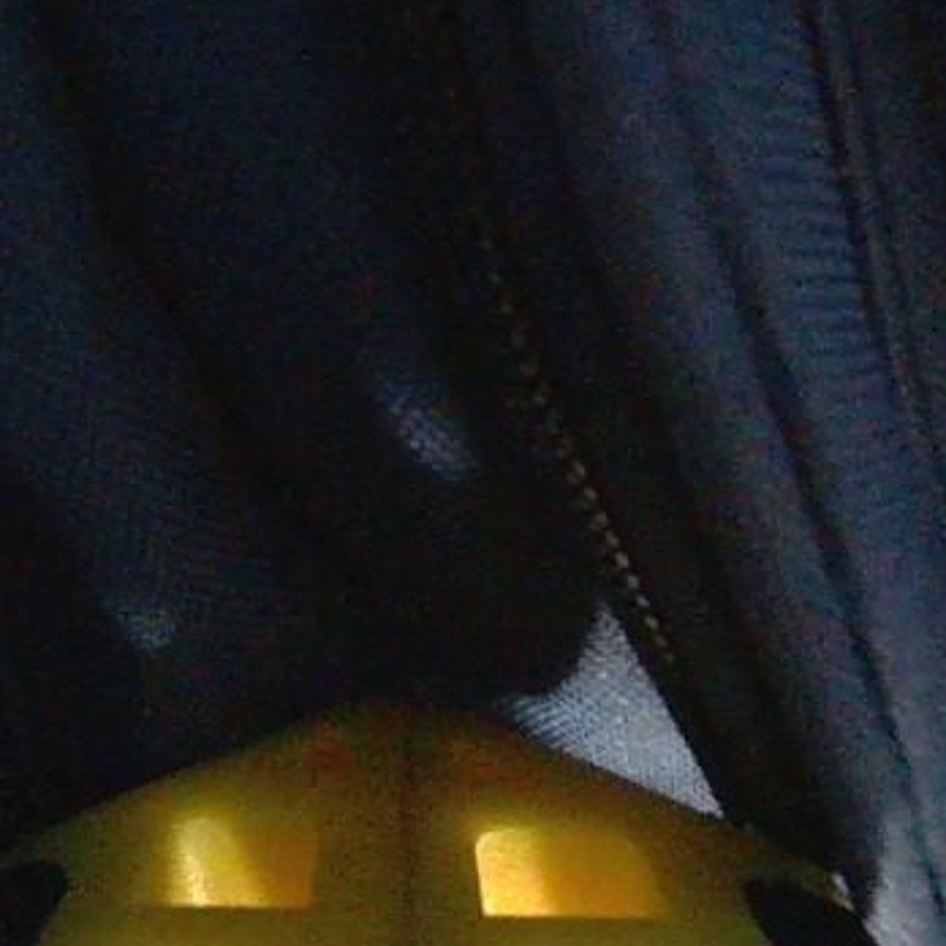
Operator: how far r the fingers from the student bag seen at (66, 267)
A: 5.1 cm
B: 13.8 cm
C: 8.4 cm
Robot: A
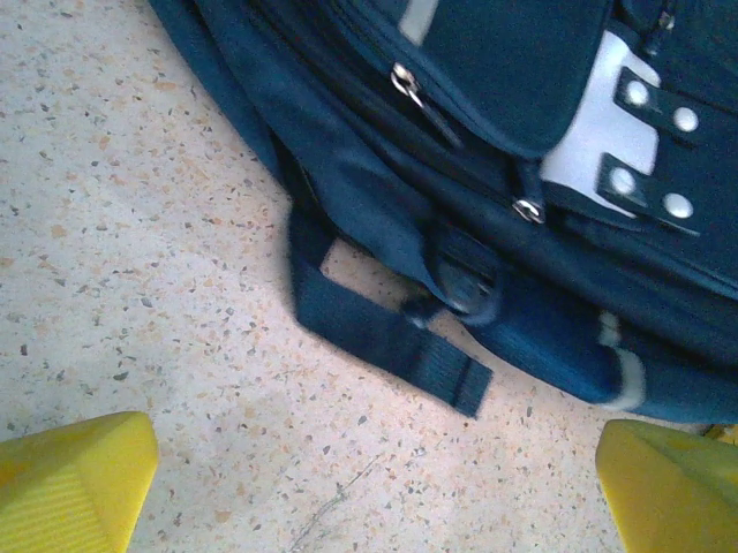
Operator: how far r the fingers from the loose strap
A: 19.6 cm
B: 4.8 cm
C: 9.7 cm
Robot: C
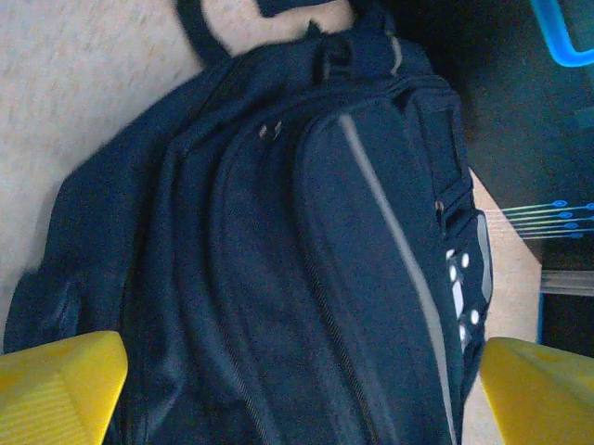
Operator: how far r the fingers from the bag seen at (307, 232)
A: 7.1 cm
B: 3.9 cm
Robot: A
